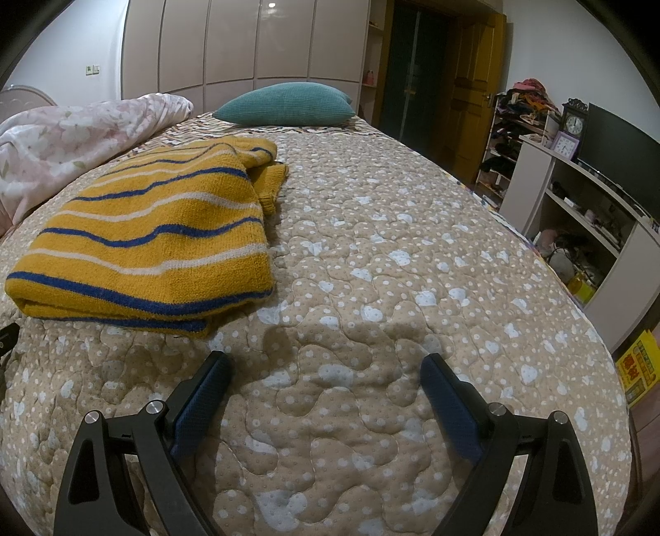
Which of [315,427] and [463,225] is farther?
[463,225]

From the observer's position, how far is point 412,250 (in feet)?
0.584

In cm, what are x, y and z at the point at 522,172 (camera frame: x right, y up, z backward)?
(125.6, 71.0, -114.7)

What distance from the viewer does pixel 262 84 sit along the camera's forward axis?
1511mm

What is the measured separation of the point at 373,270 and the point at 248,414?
4.36 inches

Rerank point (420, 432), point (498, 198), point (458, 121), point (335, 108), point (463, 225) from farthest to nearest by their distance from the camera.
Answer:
point (458, 121) > point (498, 198) > point (335, 108) > point (463, 225) > point (420, 432)

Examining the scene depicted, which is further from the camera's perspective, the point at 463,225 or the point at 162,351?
the point at 463,225

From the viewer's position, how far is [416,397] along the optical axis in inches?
3.99

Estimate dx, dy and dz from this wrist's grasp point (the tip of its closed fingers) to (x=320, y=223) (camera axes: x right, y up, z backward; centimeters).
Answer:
(-0.6, 8.4, -6.7)

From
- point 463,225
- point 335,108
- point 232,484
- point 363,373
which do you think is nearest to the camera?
point 232,484

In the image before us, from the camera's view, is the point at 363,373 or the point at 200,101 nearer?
the point at 363,373

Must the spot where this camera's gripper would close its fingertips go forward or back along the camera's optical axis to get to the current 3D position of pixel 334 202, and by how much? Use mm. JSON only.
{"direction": "forward", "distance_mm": 98}

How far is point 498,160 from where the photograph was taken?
168.1cm

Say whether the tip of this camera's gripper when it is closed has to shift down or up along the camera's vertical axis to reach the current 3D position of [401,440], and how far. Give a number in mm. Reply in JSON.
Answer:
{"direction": "down", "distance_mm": 28}

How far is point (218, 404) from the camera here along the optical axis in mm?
89

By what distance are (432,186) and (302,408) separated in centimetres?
30.8

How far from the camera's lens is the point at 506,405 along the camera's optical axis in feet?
0.306

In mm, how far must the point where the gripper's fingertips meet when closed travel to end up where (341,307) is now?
25

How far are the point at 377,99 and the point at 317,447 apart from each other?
9.833ft

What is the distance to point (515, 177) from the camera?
1239 mm

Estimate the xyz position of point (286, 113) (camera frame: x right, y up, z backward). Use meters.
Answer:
(-0.115, 0.489, -0.602)

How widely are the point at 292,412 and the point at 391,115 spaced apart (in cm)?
319.1

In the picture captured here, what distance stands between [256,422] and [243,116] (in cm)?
78.4

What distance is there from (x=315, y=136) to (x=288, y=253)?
0.435 meters

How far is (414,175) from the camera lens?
32.6 cm

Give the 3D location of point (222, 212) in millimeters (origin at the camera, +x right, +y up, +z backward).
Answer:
(-56, 38, -126)

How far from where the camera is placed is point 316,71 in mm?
1495
